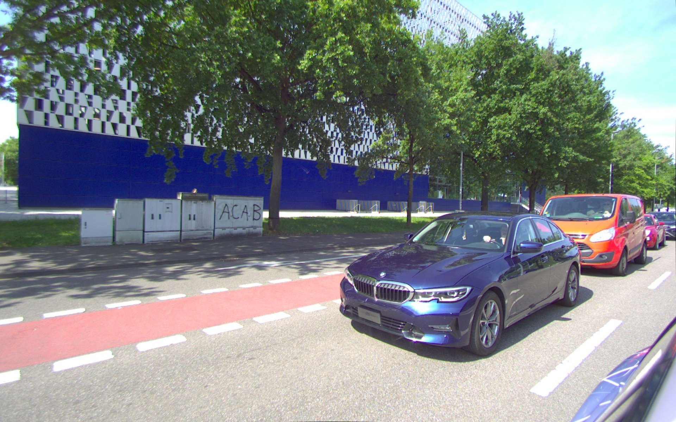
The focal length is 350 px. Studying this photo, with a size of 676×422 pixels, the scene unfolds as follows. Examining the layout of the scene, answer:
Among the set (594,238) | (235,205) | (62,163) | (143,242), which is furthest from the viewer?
(62,163)

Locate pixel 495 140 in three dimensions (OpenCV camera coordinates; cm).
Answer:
(1165, -458, 2517)

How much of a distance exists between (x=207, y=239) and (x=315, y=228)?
619cm

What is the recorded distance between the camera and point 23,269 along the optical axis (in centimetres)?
749

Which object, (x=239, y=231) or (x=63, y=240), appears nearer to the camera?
(x=63, y=240)

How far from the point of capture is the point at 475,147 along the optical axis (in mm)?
27206

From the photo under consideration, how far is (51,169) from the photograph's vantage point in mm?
21407

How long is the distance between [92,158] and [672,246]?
31.4 meters

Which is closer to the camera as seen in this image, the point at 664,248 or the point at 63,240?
the point at 63,240

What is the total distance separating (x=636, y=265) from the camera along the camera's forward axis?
9535 millimetres

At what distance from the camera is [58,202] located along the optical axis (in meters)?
21.7

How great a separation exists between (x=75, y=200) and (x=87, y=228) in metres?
14.7

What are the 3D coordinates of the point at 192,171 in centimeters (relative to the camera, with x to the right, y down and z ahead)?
(-1085, -263, 2682)

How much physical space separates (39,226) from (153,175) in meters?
12.1

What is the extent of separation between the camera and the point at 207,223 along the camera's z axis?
1289 centimetres

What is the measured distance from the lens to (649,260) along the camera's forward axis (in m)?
10.1

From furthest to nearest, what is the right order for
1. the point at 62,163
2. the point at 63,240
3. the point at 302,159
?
the point at 302,159
the point at 62,163
the point at 63,240

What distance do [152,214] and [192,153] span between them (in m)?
16.4

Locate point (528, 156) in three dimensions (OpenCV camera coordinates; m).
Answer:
(14.48, -3.60, 25.92)

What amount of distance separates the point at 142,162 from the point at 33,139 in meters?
5.86

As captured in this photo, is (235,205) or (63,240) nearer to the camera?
(63,240)

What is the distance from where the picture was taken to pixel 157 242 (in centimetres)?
1185

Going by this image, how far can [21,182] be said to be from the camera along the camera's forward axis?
2054 centimetres
